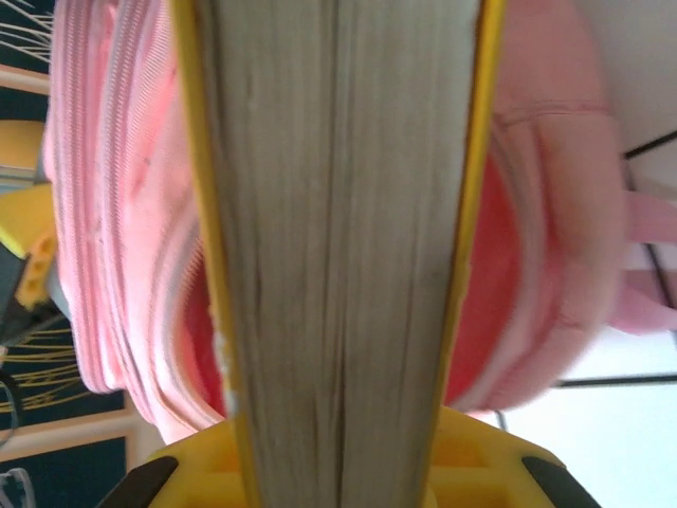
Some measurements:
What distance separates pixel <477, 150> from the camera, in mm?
Approximately 49 millimetres
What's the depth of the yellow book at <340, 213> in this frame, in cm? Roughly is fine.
Approximately 5 centimetres
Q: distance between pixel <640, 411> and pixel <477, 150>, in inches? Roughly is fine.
Approximately 8 inches
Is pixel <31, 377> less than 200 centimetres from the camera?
Yes
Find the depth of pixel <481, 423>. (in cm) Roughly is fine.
Approximately 7 centimetres
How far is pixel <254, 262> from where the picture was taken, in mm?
Approximately 51 millimetres
